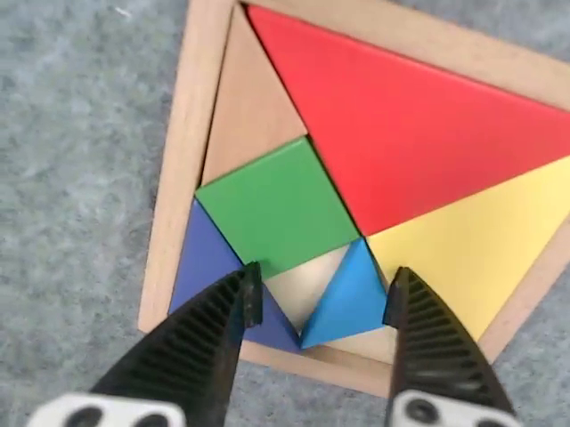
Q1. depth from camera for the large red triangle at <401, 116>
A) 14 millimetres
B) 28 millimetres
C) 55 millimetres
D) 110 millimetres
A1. D)

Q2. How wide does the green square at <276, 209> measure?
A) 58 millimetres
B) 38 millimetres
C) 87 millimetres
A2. B)

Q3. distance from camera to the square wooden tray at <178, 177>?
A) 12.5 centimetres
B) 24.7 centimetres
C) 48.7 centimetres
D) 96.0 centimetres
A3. A)

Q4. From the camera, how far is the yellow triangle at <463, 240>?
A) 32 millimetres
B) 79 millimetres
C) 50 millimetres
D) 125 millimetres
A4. D)

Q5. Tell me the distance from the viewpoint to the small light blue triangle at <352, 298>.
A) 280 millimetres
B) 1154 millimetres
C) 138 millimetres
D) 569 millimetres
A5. C)

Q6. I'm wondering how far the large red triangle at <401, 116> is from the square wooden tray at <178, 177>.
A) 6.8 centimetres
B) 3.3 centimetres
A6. A)

